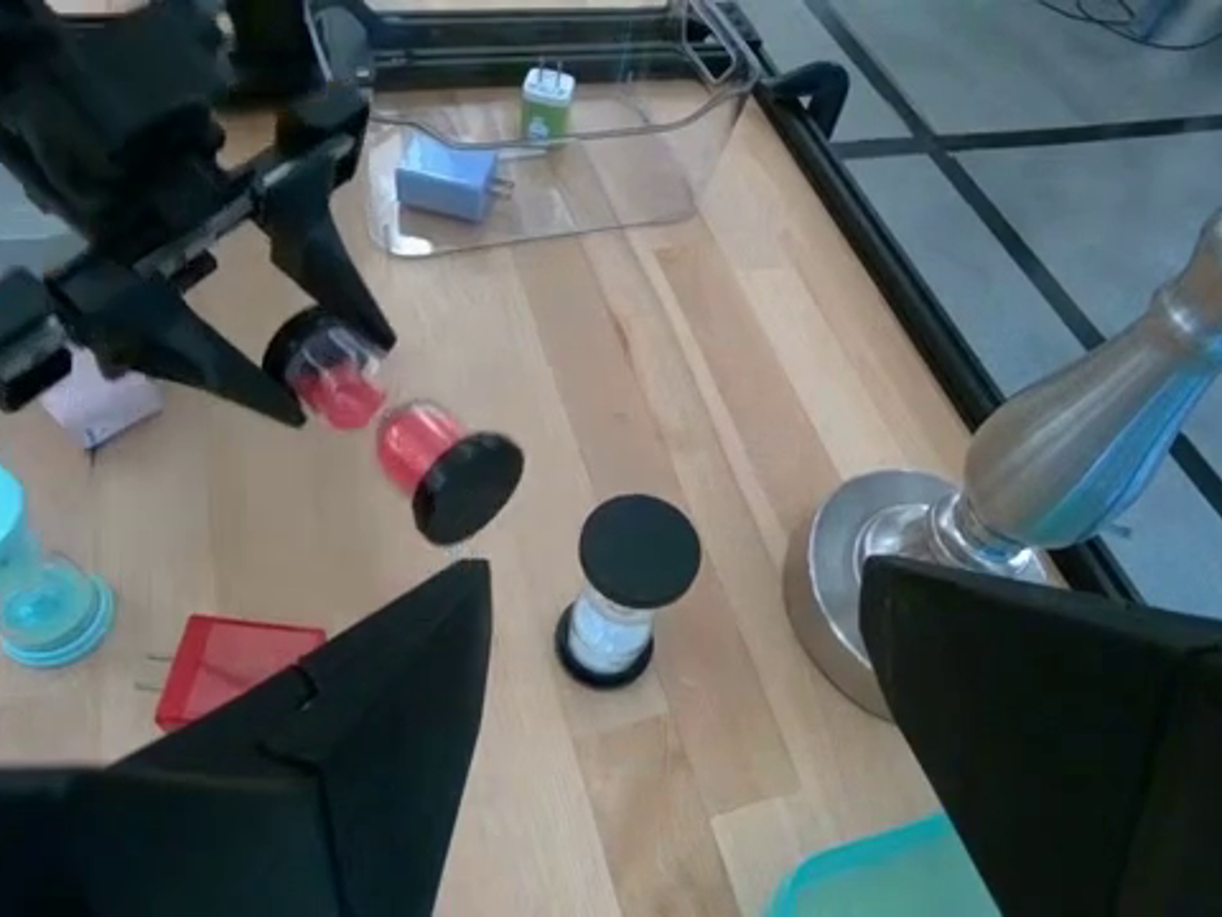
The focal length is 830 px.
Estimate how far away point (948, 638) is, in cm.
8.4
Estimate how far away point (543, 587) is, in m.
0.41
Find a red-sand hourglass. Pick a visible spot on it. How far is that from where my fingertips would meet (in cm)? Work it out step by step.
Where the fingertips would meet: at (689, 596), depth ≈ 10.9 cm
Red-sand hourglass: at (451, 469), depth ≈ 28.2 cm
Forward = object depth - fingertip depth = 28.2 - 10.9 = 17.3 cm
Right of the fingertips ≈ -6.4 cm
Down from the fingertips ≈ -1.4 cm
Distance = √(forward² + right² + down²) = √(17.3² + (-6.4)² + (-1.4)²) = 18.5 cm
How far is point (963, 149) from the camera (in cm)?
227.2
